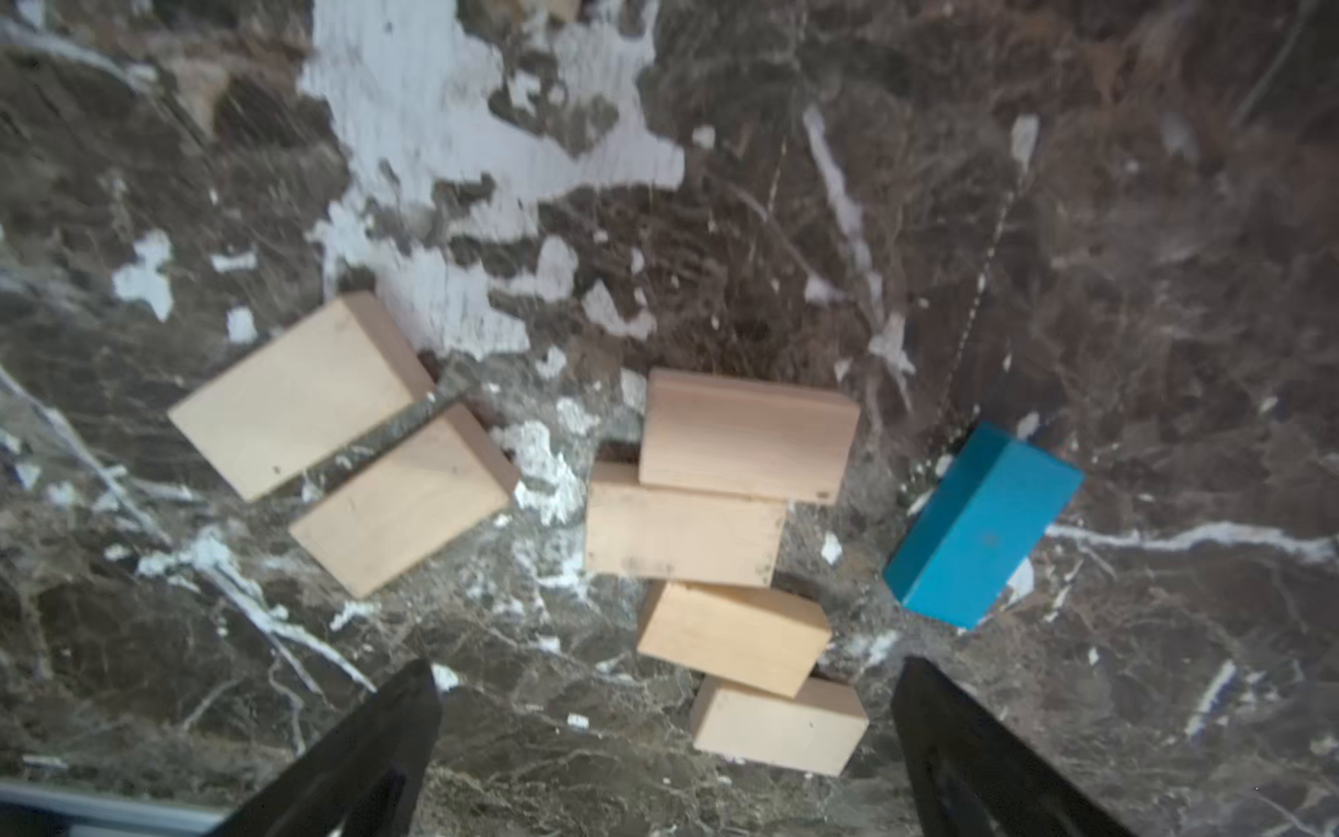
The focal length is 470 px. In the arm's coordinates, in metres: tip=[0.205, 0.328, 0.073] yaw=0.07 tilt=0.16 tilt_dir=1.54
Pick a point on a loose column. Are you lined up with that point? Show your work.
Loose column: pixel (685, 533)
Where the gripper would land: (665, 544)
Error right in the image ~ 0.006 m
Error up in the image ~ 0.004 m
Image right, in the arm's axes = (cos(yaw), sin(yaw)) = (cos(0.07), sin(0.07)) = (0.998, 0.070)
Image up, in the arm's axes = (-sin(yaw), cos(yaw)) = (-0.070, 0.998)
Move = error right * image right + error up * image up = 0.006 * (0.998, 0.070) + 0.004 * (-0.070, 0.998) = (0.006, 0.004) m
Goal = tip + move = (0.205, 0.328) + (0.006, 0.004) = (0.211, 0.332) m
Distance to move = sqrt(0.006**2 + 0.004**2) = 0.007 m
Lined up (within 0.02 m)? 0.007 < 0.02, so yes
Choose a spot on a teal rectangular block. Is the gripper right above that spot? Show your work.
Teal rectangular block: pixel (981, 526)
Where the gripper would land: (665, 544)
Error right in the image ~ 0.098 m
Error up in the image ~ 0.005 m
Image right, in the arm's axes = (cos(yaw), sin(yaw)) = (cos(0.07), sin(0.07)) = (0.998, 0.070)
Image up, in the arm's axes = (-sin(yaw), cos(yaw)) = (-0.070, 0.998)
Move = error right * image right + error up * image up = 0.098 * (0.998, 0.070) + 0.005 * (-0.070, 0.998) = (0.097, 0.012) m
Goal = tip + move = (0.205, 0.328) + (0.097, 0.012) = (0.302, 0.340) m
Distance to move = sqrt(0.097**2 + 0.012**2) = 0.098 m
Lined up (within 0.02 m)? 0.098 >= 0.02, so no
